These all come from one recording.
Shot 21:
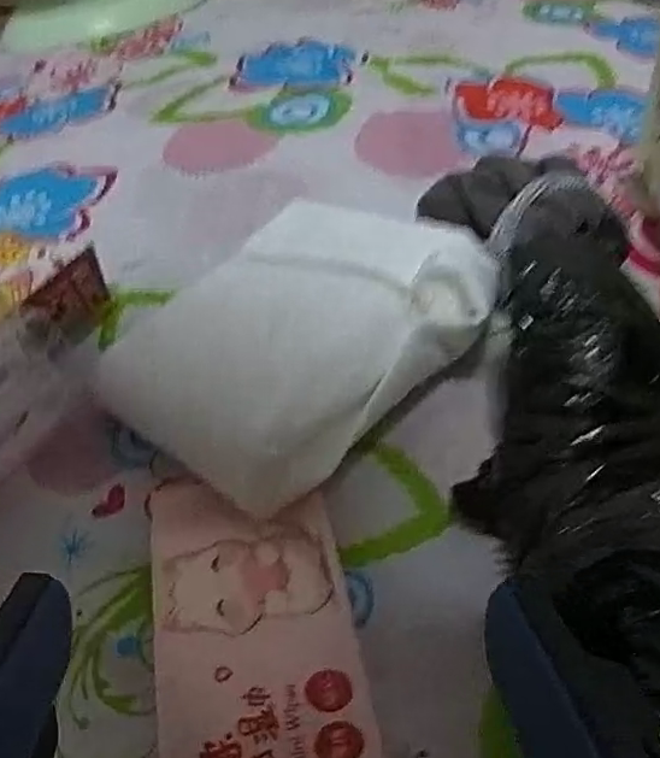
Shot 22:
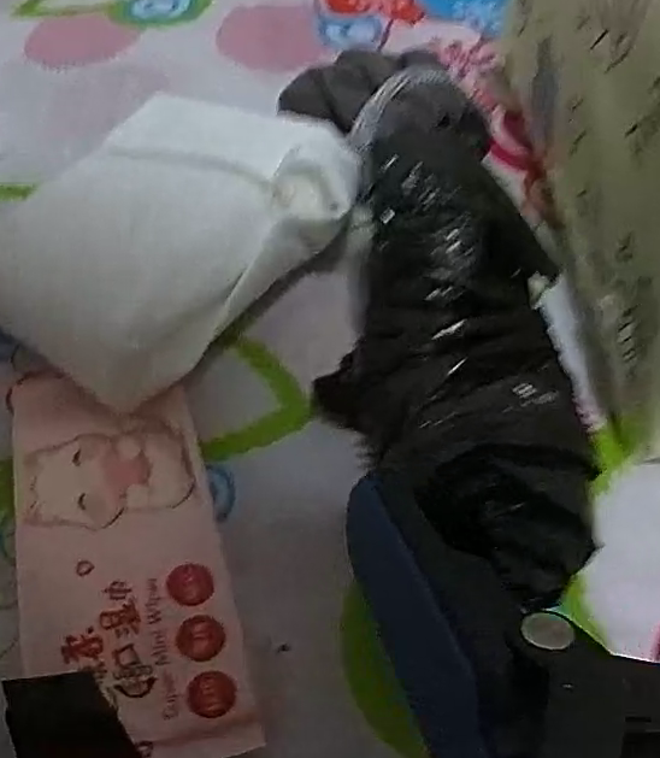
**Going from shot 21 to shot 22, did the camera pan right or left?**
right

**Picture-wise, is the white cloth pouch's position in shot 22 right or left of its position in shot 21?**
left

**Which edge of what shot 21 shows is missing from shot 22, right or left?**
left

